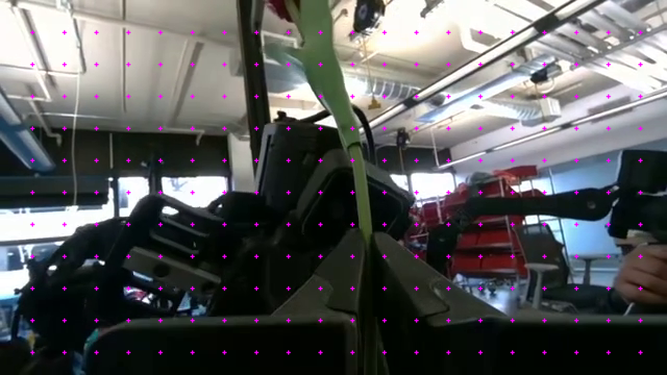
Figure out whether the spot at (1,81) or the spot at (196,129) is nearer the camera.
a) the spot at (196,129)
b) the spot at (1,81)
b

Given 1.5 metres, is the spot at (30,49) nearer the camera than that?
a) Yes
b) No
b

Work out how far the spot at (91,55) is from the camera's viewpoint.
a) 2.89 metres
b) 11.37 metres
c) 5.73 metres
a

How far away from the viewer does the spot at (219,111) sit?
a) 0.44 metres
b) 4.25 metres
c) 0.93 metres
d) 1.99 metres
b

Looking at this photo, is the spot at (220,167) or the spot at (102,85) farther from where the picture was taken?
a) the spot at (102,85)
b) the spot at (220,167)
b

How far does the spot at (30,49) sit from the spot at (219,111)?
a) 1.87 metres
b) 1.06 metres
a

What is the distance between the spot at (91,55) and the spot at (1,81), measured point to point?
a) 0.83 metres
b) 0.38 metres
a

